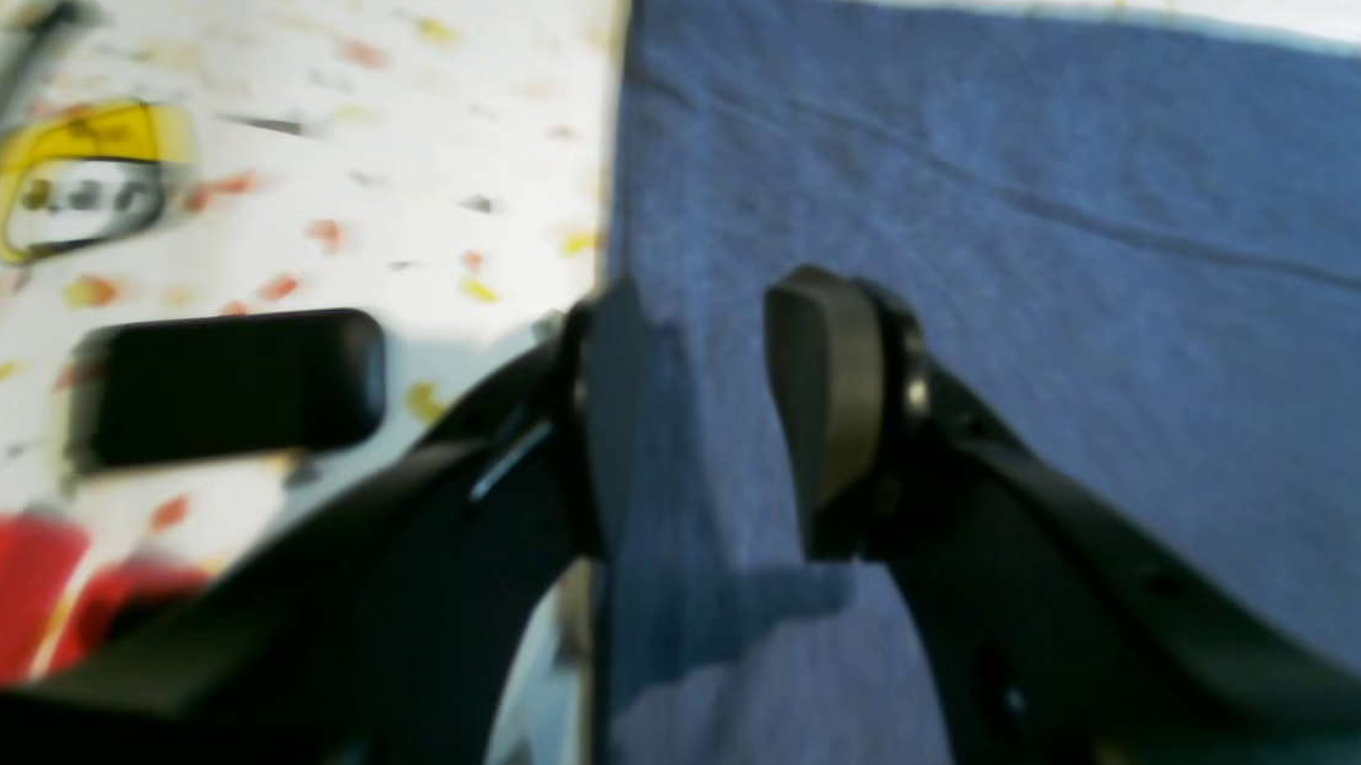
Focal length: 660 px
How far is the yellow sticker seen at (86,179) located from the small black block seen at (225,383)? Roughly is fine.

8 centimetres

From where this photo was taken, how far away is the yellow sticker? Roughly is fine.

19 centimetres

